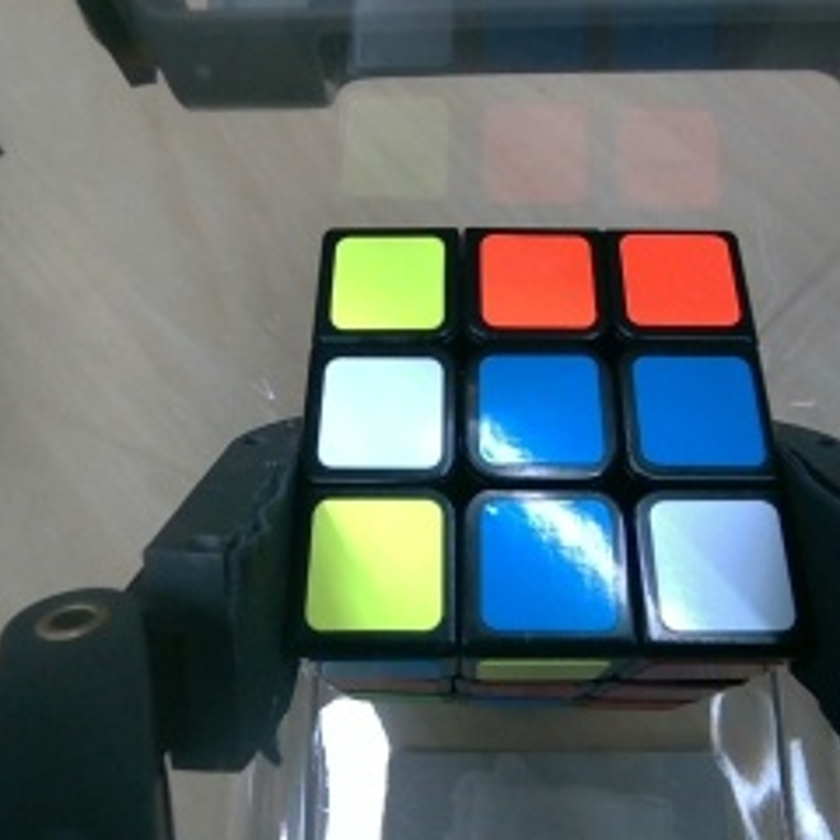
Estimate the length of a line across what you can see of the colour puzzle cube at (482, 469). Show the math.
Real size ≈ 5.5 cm
Edges: (306, 469), (775, 469)
Size in pixels = 775 - 306 = 469 px
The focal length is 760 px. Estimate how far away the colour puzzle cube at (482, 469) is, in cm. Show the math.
Depth = focal length · real size / size in pixels = 760 · 5.5 / 469 = 8.9 cm
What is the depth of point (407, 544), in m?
0.09
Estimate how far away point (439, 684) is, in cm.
9.9
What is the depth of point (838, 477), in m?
0.08
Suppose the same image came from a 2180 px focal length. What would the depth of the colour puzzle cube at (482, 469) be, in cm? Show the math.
Depth = focal length · real size / size in pixels = 2180 · 5.5 / 469 = 25.6 cm
